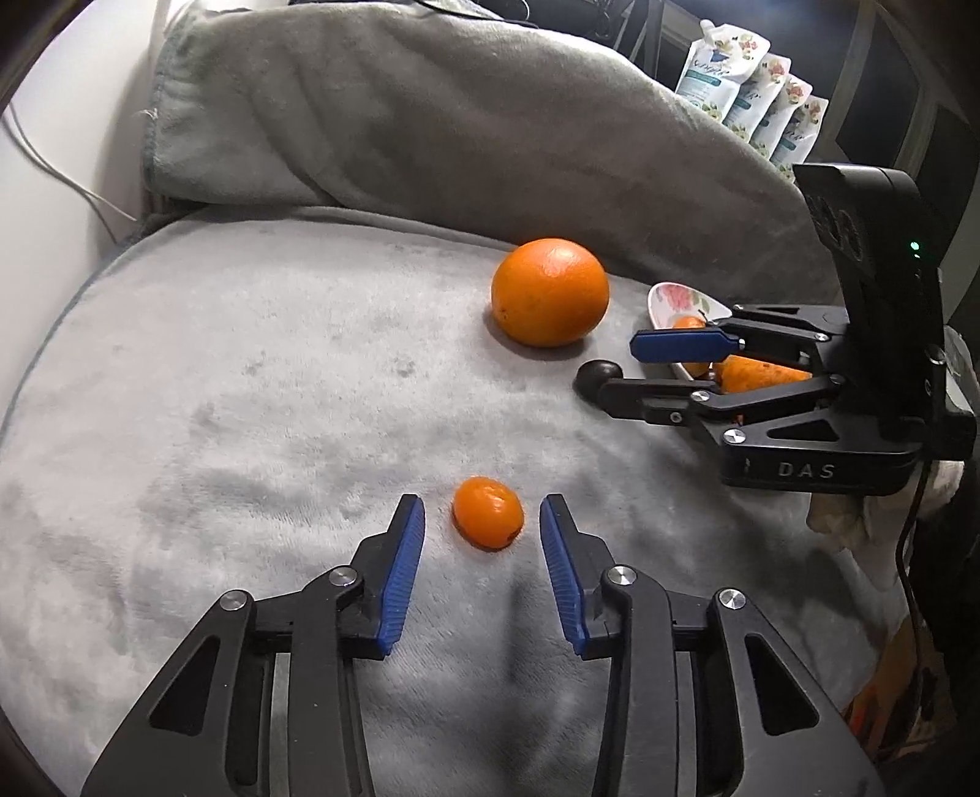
The span of the small orange kumquat from edge to edge is 2.9 centimetres.
From where the picture was taken, the thick grey cushion is about 21.7 centimetres away.
The small orange kumquat appears at a camera distance of 13.1 centimetres.
